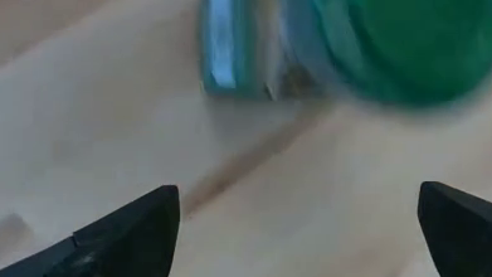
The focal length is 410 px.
**Question:** How far apart are the fingertips and the green-capped cylindrical spice jar at pixel (393,5)?
**Answer:** ~2.3 in

